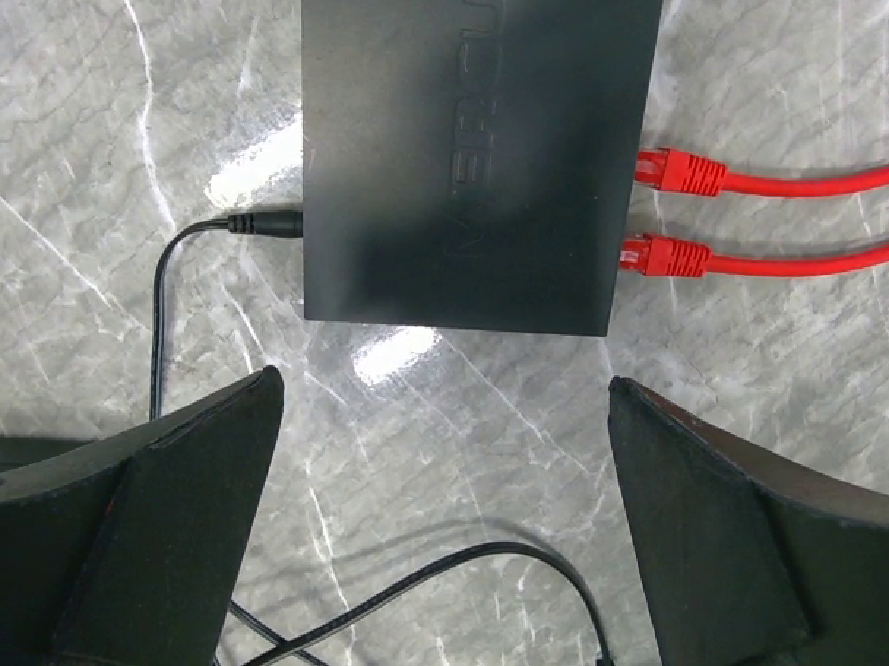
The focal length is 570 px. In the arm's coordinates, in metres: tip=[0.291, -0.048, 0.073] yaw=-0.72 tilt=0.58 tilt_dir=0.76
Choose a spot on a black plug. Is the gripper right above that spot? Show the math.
Black plug: pixel (278, 224)
Going straight down, the gripper lands at: (442, 336)
Offset right in the image ≈ -0.053 m
Offset up in the image ≈ 0.035 m
Image right, in the arm's axes = (cos(yaw), sin(yaw)) = (cos(-0.72), sin(-0.72)) = (0.752, -0.659)
Image up, in the arm's axes = (-sin(yaw), cos(yaw)) = (0.659, 0.752)
Move = offset right × image right + offset up × image up = -0.053 × (0.752, -0.659) + 0.035 × (0.659, 0.752) = (-0.017, 0.061) m
Goal = tip + move = (0.291, -0.048) + (-0.017, 0.061) = (0.274, 0.013) m
Distance to move = √((-0.017)² + 0.061²) = 0.063 m
Lined up (within 0.02 m)? 0.063 ≥ 0.02, so no
